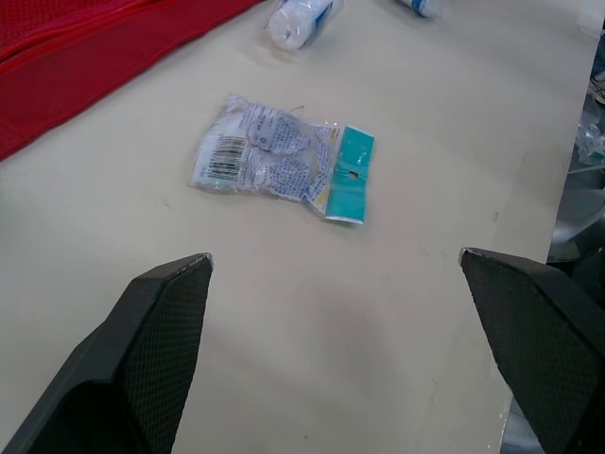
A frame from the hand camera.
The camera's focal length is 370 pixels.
### Hey, quick one: which is bigger in the real world, the packet or the barcode?
packet

### In the picture, would the red fabric at 93,46 be moved right or left to get to the packet?
right

### In camera terms, the target is the barcode at 225,161: what left/right, up/down and forward/back move should the red fabric at 93,46 make to get there? I need it in centimetres.
right 7.8 / down 6.7 / back 2.2

### In the photo, compared with the red fabric at 93,46, is the packet down or up?
down

### In comparison with the white roll, is the red fabric at 93,46 positioned left or right in the photo?
left

